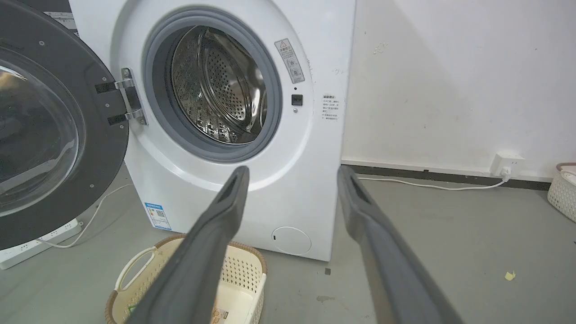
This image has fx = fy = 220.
1. How far from the camera would you say point (288, 54) is, in millimeters? A rough figure will do. Number only.
406
2. How far from the camera would you say point (348, 78) is, in millimeters? A rough figure will do. Number only.
384
3. How far from the camera would you say point (515, 108) is, in millimeters? A rough figure will do. Number only.
776
4. How far from the camera would you say point (90, 150) is, in millimeters? A rough figure will do. Number only.
476
5. How far from the camera would you say point (502, 87) is, in millimeters? A rough figure will do. Number only.
758
6. How far from the camera would you say point (512, 42) is, in millimeters? A rough figure will do. Number only.
691
7. How much distance separates the camera from point (114, 60), in millimeters? A rough figure will do. Number only.
494
